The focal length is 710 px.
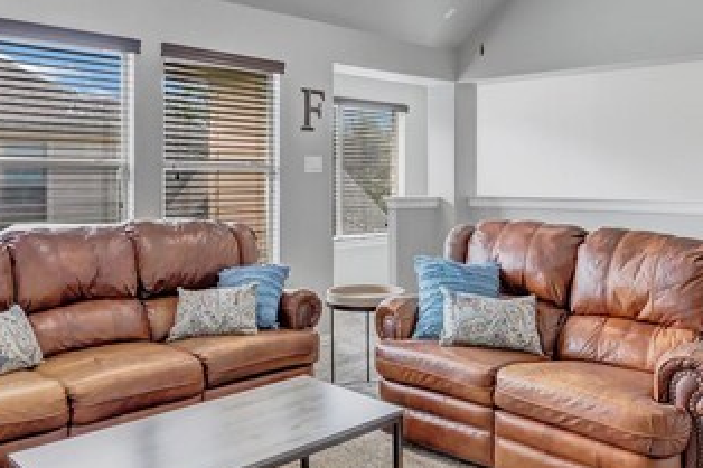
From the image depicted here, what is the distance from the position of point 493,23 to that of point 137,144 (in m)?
3.56

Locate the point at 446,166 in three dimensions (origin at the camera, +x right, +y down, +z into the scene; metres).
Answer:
(0.93, -0.67, 6.83)

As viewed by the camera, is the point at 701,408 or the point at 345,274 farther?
the point at 345,274

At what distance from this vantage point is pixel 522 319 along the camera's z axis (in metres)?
3.51

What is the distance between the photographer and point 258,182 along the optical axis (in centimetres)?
525

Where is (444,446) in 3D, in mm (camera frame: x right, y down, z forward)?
(427, 955, 3367)

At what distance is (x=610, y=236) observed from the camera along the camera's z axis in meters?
3.62

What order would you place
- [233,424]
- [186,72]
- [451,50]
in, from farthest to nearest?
[451,50], [186,72], [233,424]

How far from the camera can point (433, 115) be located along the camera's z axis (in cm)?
696

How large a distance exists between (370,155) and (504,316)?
441cm

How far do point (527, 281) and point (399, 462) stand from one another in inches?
56.7

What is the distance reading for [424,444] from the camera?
3.47 m

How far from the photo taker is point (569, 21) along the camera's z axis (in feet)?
19.1

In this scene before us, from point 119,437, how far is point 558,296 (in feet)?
7.28

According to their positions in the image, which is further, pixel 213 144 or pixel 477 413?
pixel 213 144

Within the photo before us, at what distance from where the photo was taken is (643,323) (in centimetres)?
334

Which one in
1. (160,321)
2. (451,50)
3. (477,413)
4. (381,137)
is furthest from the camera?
(381,137)

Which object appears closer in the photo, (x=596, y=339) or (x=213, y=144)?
(x=596, y=339)

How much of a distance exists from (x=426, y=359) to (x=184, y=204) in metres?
2.19

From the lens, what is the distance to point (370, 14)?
220 inches

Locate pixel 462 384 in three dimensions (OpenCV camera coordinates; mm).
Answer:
(497, 655, 3253)

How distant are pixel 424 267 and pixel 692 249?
1332 mm

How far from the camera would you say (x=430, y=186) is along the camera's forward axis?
7.07 metres
